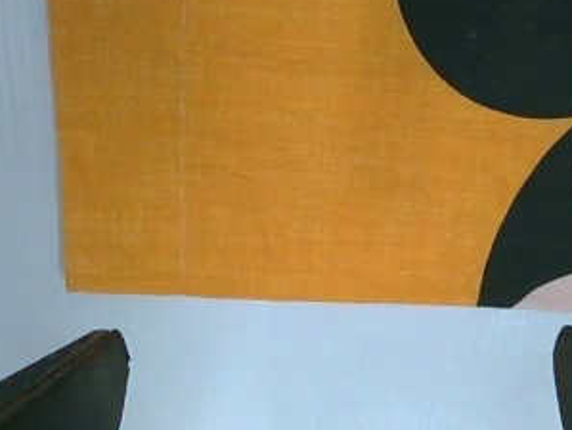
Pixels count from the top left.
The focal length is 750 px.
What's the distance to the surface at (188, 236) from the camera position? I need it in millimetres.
300 millimetres
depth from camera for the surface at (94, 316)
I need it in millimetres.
313 millimetres
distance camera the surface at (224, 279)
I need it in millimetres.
308 millimetres
